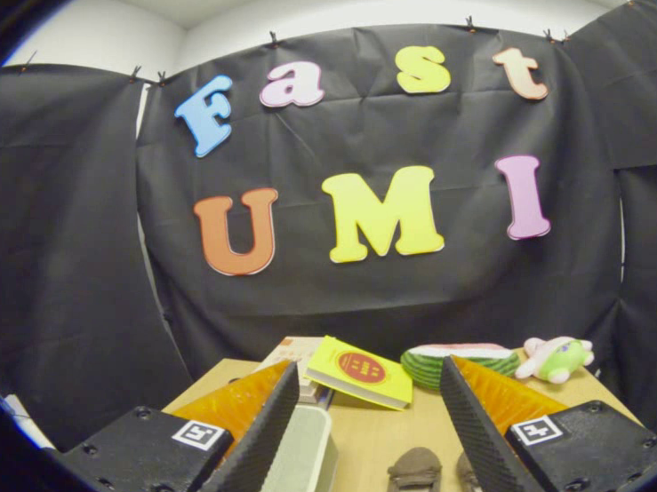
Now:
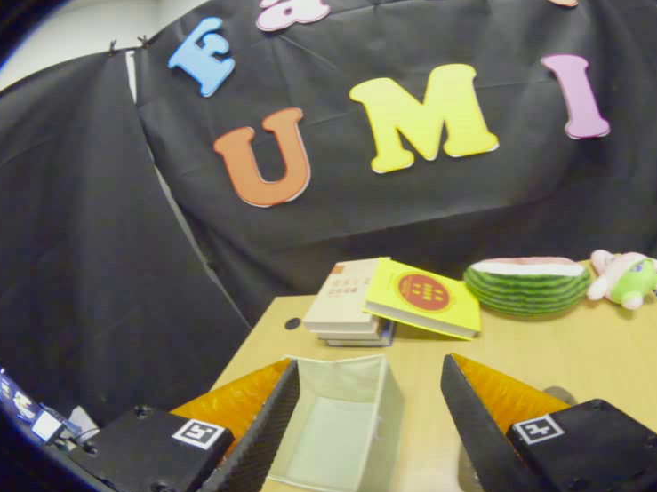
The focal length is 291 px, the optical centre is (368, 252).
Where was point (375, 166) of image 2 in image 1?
[333, 256]
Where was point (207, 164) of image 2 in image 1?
[184, 222]
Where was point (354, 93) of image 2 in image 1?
[325, 185]
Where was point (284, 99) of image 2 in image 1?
[265, 178]
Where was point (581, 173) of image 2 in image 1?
[521, 269]
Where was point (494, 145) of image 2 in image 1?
[440, 245]
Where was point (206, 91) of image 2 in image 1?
[200, 152]
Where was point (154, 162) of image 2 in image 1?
[137, 206]
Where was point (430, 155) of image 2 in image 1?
[382, 251]
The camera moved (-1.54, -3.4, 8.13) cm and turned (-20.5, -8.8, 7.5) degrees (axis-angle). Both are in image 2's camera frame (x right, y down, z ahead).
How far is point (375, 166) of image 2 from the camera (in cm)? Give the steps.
Match in image 1: (333, 256)
Lens distortion: too large to triangulate
Depth ≈ 79.1 cm
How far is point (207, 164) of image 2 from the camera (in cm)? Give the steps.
Match in image 1: (184, 222)
Lens distortion: too large to triangulate
Depth ≈ 90.4 cm
